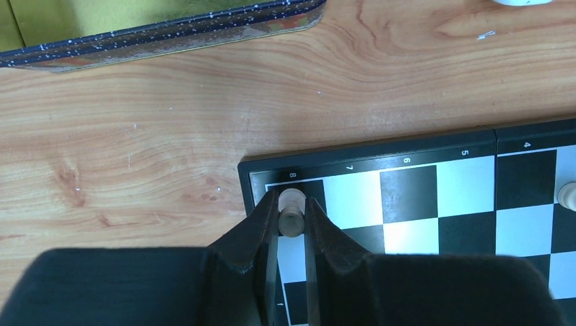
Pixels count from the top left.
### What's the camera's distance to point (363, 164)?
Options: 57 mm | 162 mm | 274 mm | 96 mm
162 mm

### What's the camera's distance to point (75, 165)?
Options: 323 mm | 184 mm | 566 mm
184 mm

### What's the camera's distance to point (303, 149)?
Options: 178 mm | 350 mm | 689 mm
178 mm

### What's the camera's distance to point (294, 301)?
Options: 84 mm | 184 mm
184 mm

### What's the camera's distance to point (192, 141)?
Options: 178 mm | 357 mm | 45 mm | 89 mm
178 mm

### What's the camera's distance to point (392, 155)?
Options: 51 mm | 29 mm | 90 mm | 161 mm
161 mm

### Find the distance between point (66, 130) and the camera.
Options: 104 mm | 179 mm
179 mm

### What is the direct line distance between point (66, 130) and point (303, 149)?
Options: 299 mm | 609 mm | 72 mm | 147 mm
147 mm

